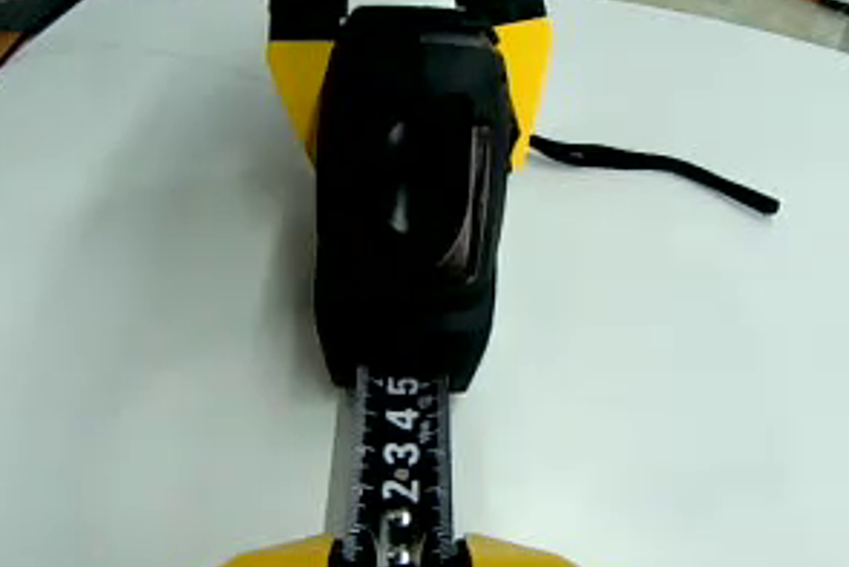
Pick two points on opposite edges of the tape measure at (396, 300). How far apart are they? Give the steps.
Actual size: about 4.3 cm
Endpoints: (315, 300), (493, 300)
Apparent size = 493 - 315 = 178 px
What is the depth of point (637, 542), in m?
0.13
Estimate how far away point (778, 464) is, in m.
0.14
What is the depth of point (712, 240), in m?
0.22
